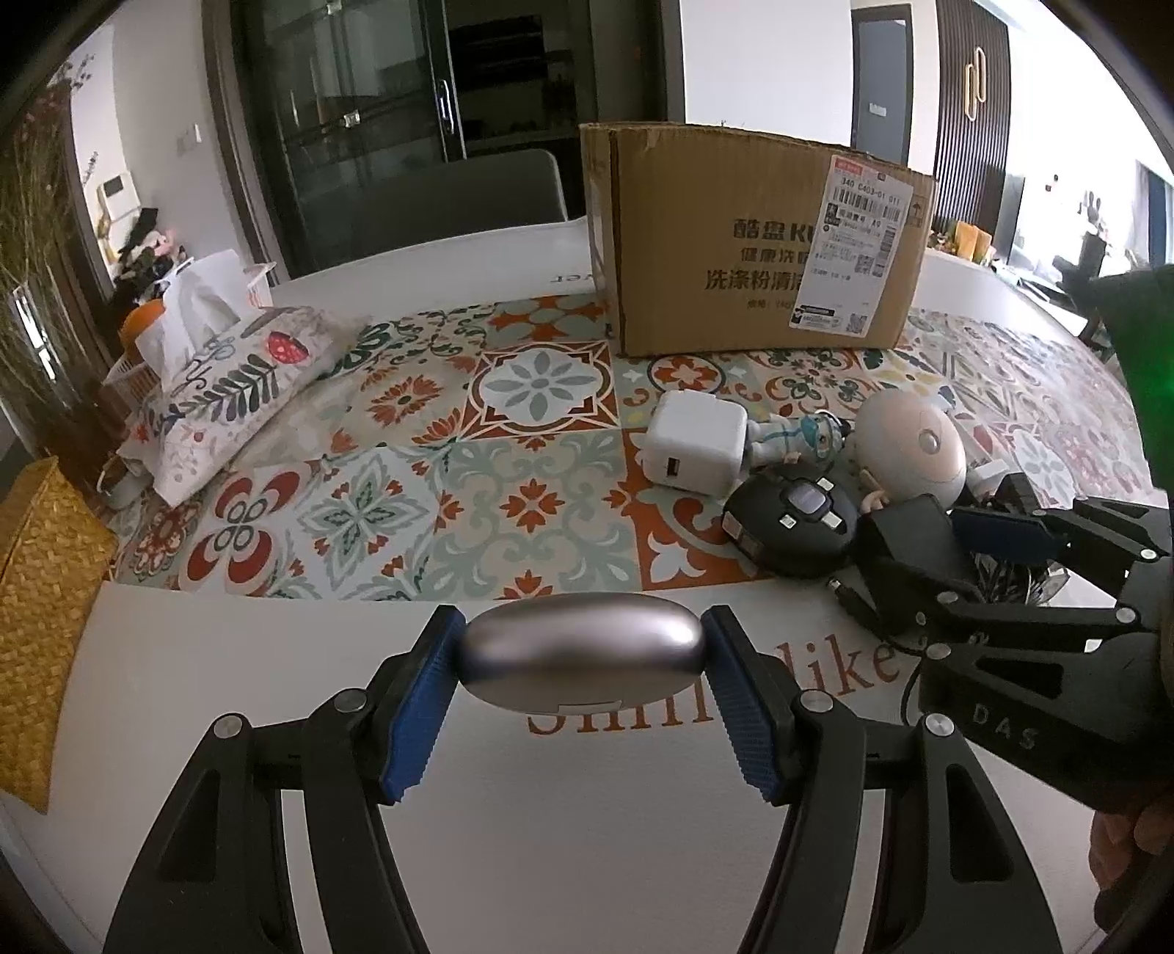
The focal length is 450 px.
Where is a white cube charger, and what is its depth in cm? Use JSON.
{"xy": [695, 442], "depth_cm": 19.1}
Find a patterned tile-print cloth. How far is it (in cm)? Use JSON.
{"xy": [467, 455], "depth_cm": 23.9}
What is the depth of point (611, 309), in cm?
28.5
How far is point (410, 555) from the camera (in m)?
0.20
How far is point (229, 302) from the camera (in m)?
0.25
